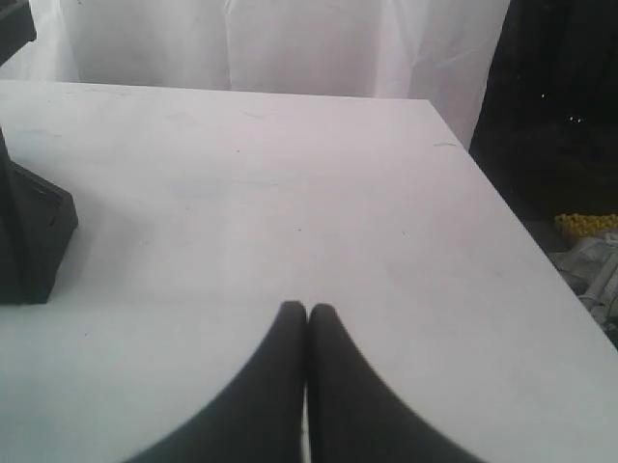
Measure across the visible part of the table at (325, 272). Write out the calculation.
Physical size ~ 39.7 cm
Endpoints: (59, 272), (555, 272)
Size in the image = 555 - 59 = 496 px
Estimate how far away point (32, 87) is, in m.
0.684
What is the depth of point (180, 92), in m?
0.698
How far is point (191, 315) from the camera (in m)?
0.338
